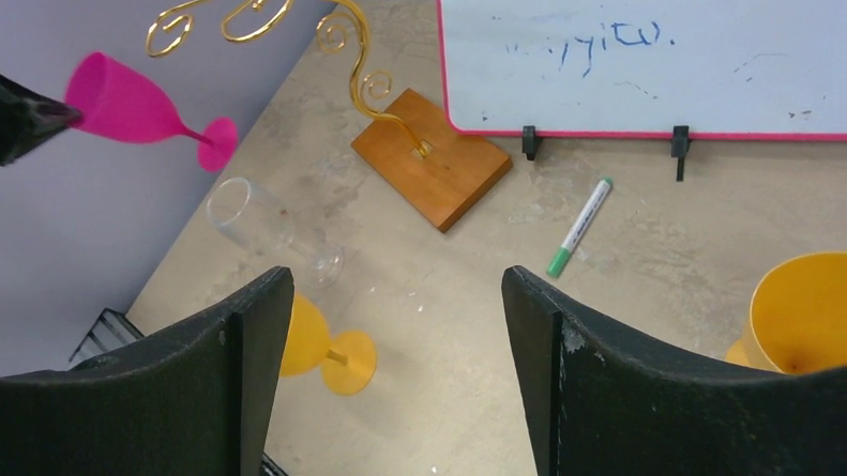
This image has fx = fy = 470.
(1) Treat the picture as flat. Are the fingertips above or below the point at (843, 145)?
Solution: below
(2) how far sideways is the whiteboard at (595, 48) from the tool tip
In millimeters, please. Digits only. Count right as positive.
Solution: 198
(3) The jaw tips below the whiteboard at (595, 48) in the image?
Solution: yes
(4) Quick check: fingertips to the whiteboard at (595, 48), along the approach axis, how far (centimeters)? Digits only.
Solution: 35.0
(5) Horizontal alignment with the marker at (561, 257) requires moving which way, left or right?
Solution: right
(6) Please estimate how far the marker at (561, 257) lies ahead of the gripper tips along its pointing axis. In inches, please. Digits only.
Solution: 7.6
